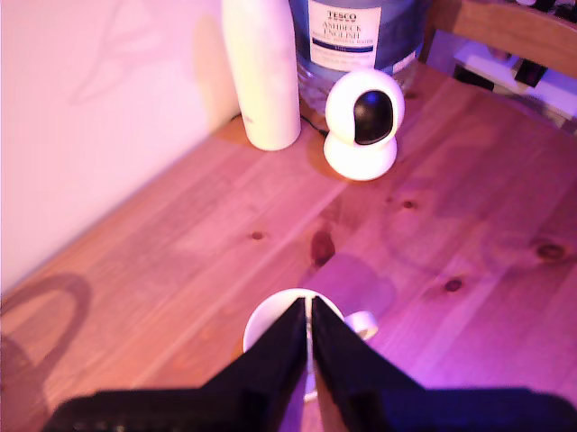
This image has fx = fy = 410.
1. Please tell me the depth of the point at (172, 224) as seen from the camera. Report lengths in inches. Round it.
Estimated at 18 inches.
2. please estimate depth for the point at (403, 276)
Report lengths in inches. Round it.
Roughly 16 inches.
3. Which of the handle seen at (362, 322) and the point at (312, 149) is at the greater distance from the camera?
I think the point at (312, 149).
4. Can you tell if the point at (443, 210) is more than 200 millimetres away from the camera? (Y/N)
Y
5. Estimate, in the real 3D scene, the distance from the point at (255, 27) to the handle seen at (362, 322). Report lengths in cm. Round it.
The distance is about 27 centimetres.
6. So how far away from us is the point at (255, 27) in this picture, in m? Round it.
0.36 metres, roughly.
